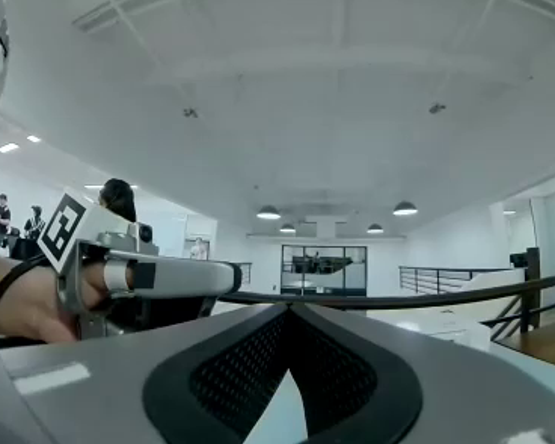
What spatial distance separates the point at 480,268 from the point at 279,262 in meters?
5.988

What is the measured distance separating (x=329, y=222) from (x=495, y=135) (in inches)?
215.33

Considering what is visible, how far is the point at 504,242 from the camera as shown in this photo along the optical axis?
125.85 inches

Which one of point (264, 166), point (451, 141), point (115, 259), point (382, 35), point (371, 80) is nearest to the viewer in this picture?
point (115, 259)

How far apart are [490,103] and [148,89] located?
5.363 m

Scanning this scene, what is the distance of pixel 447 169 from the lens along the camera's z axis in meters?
4.327

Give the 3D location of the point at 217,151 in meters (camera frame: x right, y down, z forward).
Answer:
(-1.303, -1.491, 4.695)

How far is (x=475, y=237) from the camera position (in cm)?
397.3

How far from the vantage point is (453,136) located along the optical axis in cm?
355.1

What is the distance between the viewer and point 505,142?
2486 mm

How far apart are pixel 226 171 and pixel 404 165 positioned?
4.333m

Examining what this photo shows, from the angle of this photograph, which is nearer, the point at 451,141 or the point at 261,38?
the point at 261,38

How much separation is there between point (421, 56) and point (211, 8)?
8.352 ft

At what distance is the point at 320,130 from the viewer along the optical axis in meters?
3.963

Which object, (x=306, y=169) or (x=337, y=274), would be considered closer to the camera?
(x=306, y=169)

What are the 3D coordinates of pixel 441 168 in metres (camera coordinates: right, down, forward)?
(3.903, -1.196, 4.546)

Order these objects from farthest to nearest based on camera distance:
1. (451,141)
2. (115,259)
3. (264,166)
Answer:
(264,166) > (451,141) > (115,259)

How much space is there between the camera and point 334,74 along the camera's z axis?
2612 mm

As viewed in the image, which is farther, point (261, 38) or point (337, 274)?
point (337, 274)

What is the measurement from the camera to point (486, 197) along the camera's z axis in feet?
10.593

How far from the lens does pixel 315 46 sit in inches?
86.71

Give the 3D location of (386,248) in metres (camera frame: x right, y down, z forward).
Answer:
(3.843, 1.003, 7.554)

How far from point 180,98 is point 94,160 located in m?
1.549
